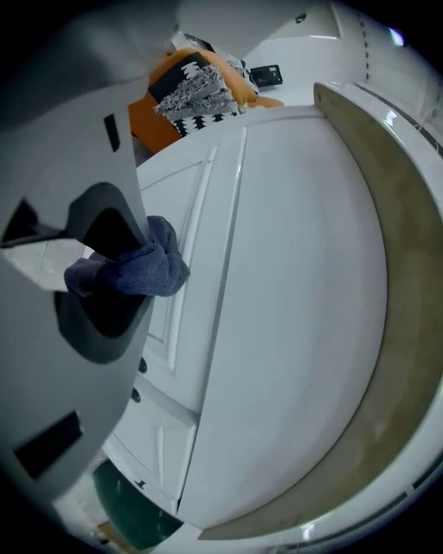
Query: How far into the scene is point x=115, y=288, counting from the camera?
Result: 8.3 centimeters
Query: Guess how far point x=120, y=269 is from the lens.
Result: 7.8 centimeters
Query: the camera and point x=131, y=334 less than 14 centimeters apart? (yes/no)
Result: Yes
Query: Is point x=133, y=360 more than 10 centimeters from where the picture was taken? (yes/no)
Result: No
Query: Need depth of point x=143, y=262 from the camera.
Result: 7.9 centimeters
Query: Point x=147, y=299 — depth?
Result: 8.8 centimeters
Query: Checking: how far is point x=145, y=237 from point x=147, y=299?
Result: 4.4 centimeters
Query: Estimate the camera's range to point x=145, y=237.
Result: 8.1 centimeters
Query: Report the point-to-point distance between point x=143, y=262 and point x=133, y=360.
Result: 6.1 centimeters
